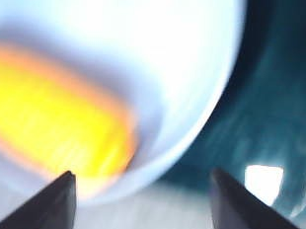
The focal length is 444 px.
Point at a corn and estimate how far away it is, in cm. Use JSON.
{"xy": [36, 112], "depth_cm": 22.0}
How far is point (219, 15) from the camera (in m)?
0.196
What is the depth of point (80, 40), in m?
0.249
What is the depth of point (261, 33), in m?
0.202
